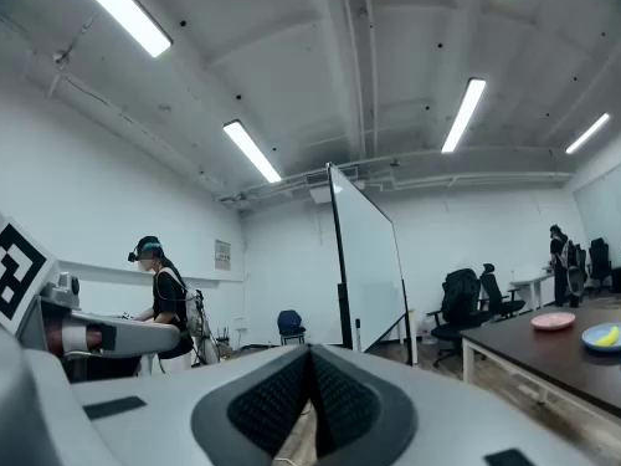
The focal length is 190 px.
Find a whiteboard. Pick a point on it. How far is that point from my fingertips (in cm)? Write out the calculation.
Where the fingertips would meet: pixel (302, 340), depth: about 10.7 cm
Whiteboard: pixel (368, 262), depth: about 99.6 cm
Forward = object depth - fingertip depth = 99.6 - 10.7 = 88.9 cm
Right of the fingertips: about 30.3 cm
Down from the fingertips: about 0.1 cm
Total distance = sqrt(forward^2 + right^2 + down^2) = sqrt(88.9^2 + 30.3^2 + 0.1^2) = 93.9 cm
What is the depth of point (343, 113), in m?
2.317
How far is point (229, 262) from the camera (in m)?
3.660
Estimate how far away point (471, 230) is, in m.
3.013
